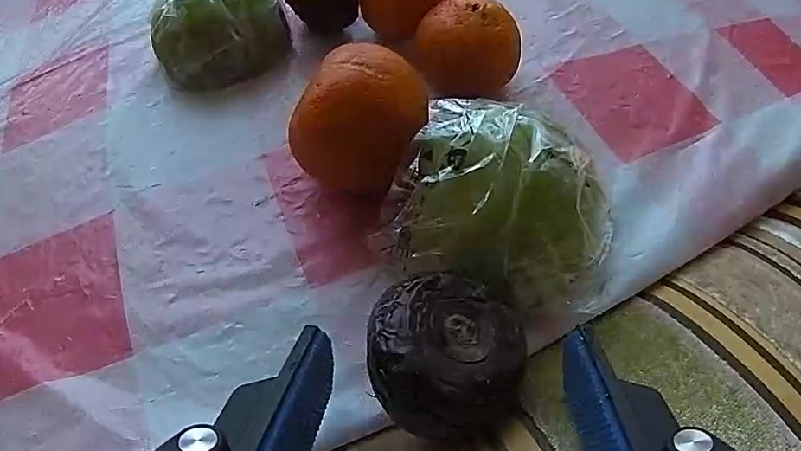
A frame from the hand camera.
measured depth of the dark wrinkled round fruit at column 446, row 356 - 11cm
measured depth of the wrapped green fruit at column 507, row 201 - 13cm
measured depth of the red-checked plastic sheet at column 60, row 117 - 18cm
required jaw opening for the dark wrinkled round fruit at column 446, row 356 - 4cm
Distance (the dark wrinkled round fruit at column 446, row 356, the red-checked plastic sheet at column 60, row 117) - 19cm
